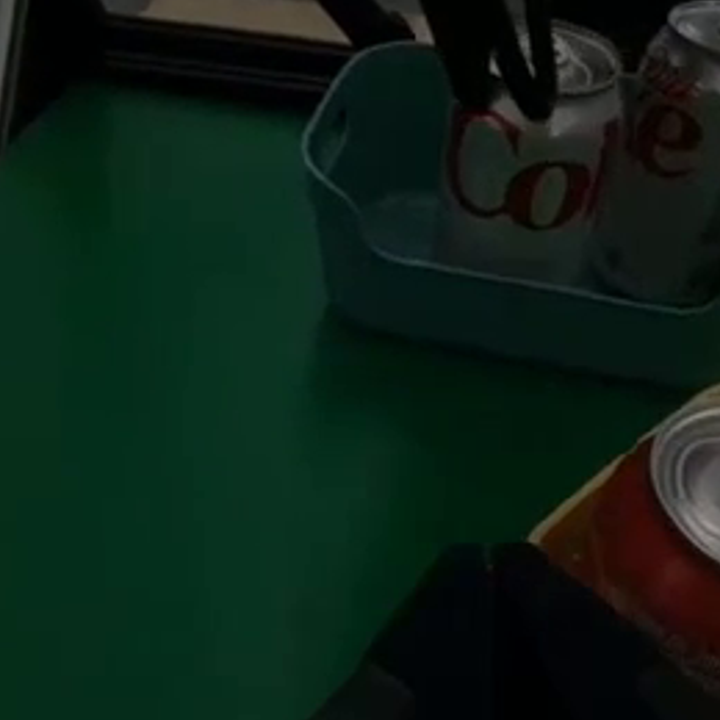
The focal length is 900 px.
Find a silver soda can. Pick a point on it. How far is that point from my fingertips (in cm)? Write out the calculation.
Where the fingertips would meet: pixel (466, 579), depth ≈ 10.9 cm
Silver soda can: pixel (522, 167), depth ≈ 33.7 cm
Forward = object depth − fingertip depth = 33.7 − 10.9 = 22.8 cm
Right of the fingertips ≈ 4.3 cm
Down from the fingertips ≈ -11.5 cm
Total distance = √(forward² + right² + down²) = √(22.8² + 4.3² + (-11.5)²) = 25.9 cm
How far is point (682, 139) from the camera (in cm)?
36.2
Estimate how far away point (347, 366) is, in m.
0.386
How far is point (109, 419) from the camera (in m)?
0.355
